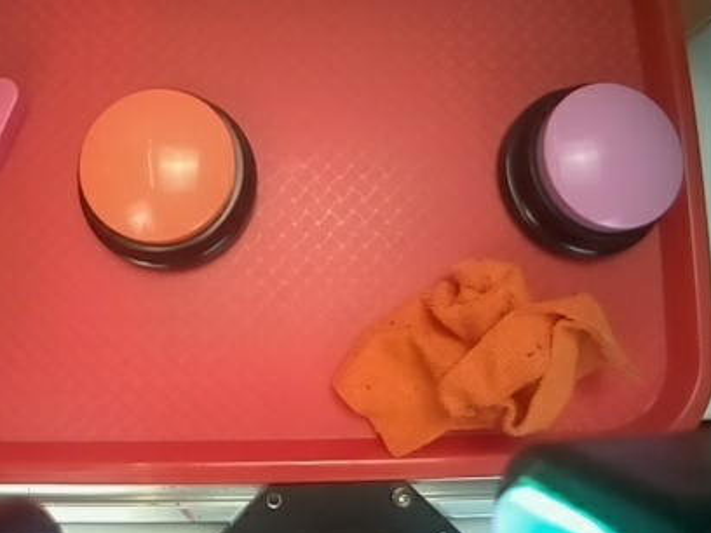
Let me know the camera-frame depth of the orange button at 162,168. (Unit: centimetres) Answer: I'd estimate 26 cm.
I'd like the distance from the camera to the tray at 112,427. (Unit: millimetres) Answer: About 258 mm from the camera.
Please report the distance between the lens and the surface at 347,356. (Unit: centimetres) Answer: About 27 cm from the camera.
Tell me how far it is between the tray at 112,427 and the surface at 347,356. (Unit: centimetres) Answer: approx 12 cm
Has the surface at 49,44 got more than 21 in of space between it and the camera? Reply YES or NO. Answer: NO
